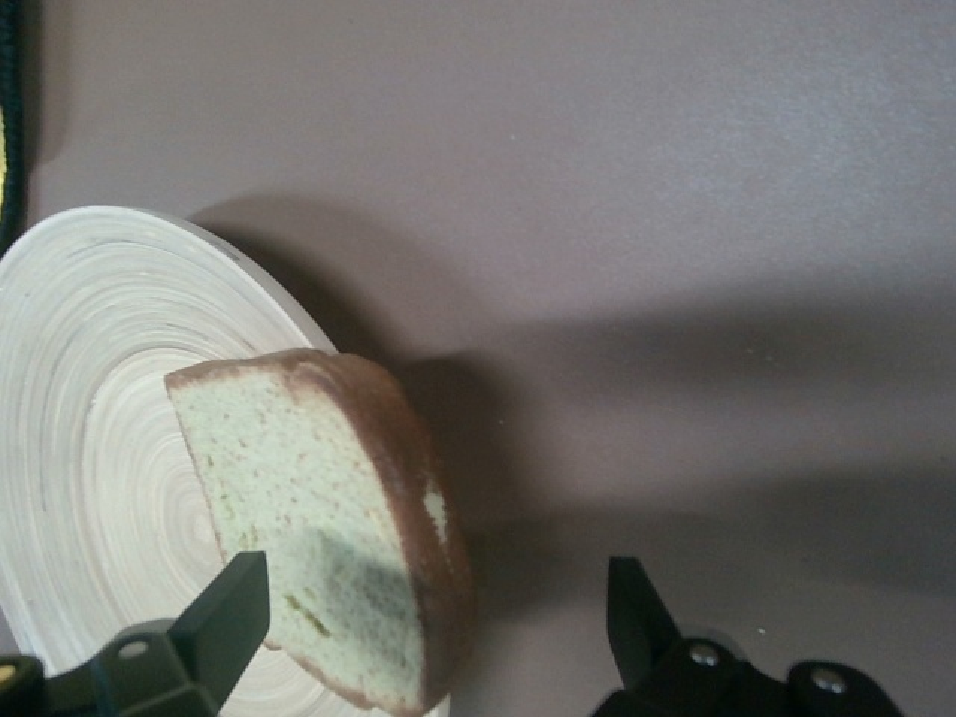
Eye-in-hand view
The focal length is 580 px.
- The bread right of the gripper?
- no
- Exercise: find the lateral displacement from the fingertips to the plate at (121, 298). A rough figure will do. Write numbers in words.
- left by six inches
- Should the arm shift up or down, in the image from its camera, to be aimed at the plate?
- up
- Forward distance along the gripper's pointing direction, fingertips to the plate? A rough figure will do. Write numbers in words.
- four inches
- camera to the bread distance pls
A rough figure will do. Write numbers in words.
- six inches
